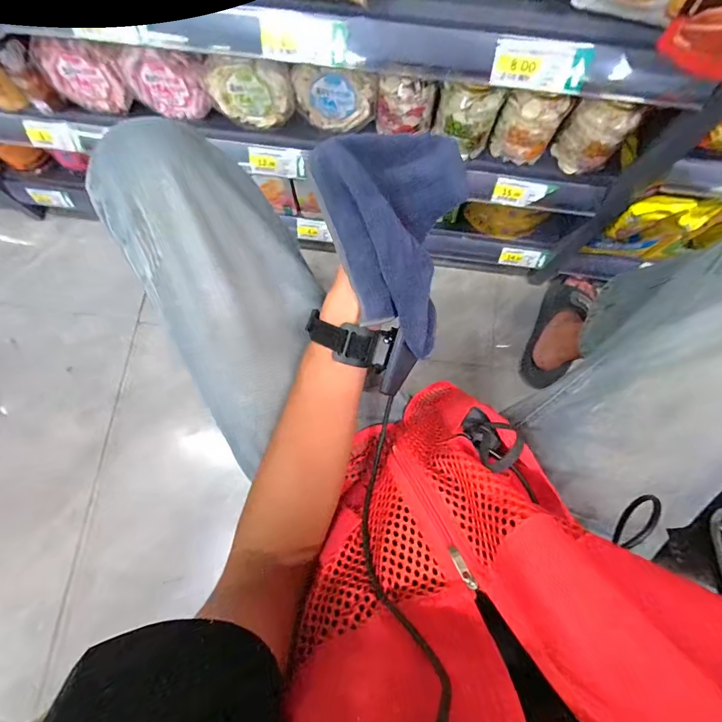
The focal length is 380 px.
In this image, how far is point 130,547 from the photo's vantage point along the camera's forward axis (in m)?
0.784

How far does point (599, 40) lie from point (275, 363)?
0.483 m

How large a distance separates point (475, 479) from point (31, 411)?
3.503ft

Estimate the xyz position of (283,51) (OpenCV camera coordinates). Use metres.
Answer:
(-0.086, -0.341, 0.422)

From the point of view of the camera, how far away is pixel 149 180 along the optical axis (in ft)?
1.024

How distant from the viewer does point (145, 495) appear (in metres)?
0.810

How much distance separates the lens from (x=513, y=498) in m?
0.282

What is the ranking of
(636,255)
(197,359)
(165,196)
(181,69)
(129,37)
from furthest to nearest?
(636,255)
(181,69)
(129,37)
(197,359)
(165,196)

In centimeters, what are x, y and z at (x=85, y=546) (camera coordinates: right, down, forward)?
(-53.6, 36.1, 74.5)

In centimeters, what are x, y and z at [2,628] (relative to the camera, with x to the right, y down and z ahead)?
(-63.8, 47.7, 68.1)

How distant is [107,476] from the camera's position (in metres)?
0.779

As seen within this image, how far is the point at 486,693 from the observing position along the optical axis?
0.198 metres

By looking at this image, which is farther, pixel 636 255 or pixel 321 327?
pixel 636 255

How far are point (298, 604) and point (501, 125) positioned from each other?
0.631m

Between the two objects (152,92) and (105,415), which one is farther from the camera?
(105,415)

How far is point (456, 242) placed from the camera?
762mm

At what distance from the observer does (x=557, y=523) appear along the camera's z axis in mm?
263

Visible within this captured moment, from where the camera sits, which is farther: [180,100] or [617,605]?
[180,100]

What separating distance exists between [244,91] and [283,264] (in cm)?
33.6

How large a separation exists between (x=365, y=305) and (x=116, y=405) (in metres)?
0.708

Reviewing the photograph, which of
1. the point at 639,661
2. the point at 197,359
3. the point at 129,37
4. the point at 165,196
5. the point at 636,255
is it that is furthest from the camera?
the point at 636,255

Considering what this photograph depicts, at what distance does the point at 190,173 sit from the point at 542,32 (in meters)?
0.403

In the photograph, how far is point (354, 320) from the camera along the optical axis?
337mm
